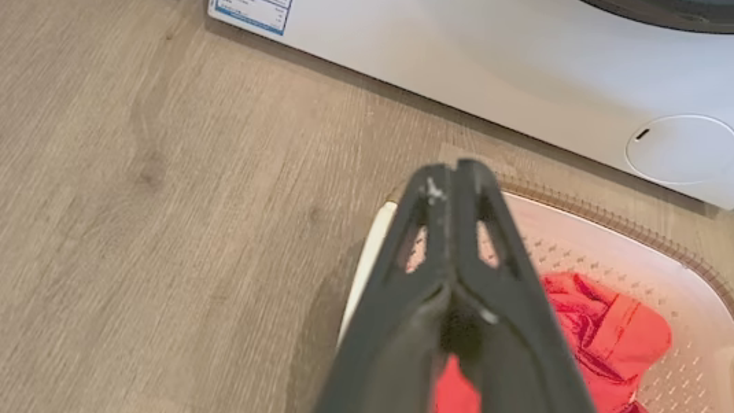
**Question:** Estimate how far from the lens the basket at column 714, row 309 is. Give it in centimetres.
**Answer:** 48.7 centimeters

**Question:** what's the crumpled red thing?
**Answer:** A piece of red fabric, probably clothing

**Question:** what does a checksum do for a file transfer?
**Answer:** It lets you check that the data wasn't corrupted along the way.

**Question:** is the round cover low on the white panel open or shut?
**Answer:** It's shut.

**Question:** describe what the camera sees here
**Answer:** A dark gripper points down over a pale basket with red fabric in it, on a wood-look floor beside a white front-loading washing machine.

